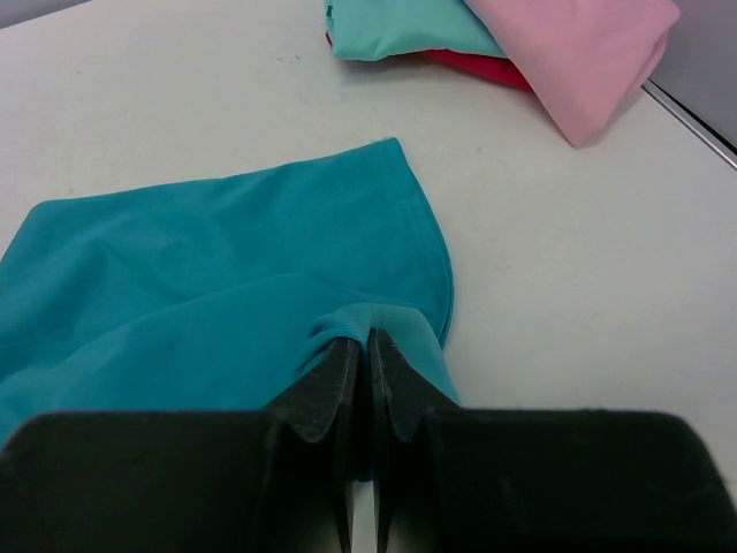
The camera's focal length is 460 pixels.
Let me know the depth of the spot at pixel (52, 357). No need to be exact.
The depth of the spot at pixel (52, 357) is 28 centimetres.
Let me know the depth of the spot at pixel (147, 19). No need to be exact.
The depth of the spot at pixel (147, 19) is 43 centimetres.
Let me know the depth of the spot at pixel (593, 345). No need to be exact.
The depth of the spot at pixel (593, 345) is 31 centimetres.
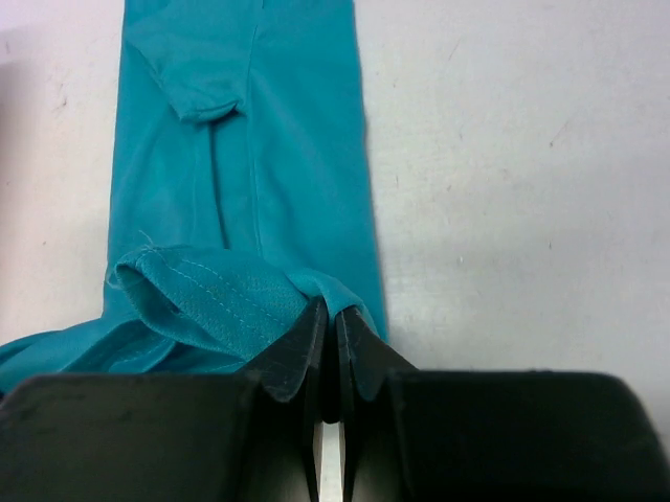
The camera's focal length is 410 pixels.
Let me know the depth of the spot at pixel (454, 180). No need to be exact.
The depth of the spot at pixel (454, 180) is 27 centimetres.
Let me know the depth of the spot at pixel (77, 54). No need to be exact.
The depth of the spot at pixel (77, 54) is 42 centimetres.
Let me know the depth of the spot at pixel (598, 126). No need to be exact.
The depth of the spot at pixel (598, 126) is 26 centimetres.
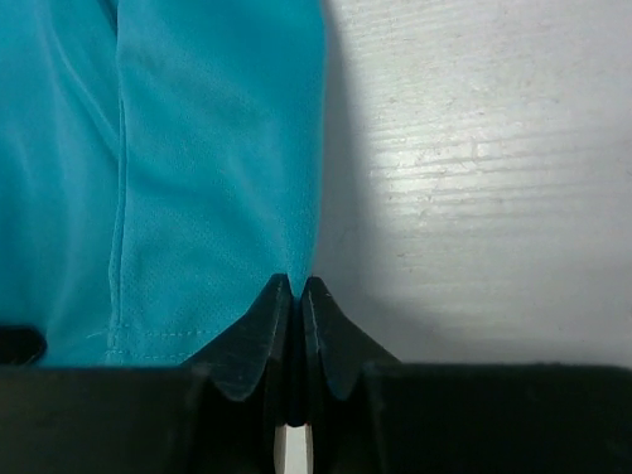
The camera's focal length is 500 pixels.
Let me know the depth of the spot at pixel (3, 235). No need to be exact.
The depth of the spot at pixel (3, 235) is 23 centimetres.
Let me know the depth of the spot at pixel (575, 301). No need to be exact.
The depth of the spot at pixel (575, 301) is 14 centimetres.
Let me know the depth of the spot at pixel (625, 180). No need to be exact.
The depth of the spot at pixel (625, 180) is 13 centimetres.
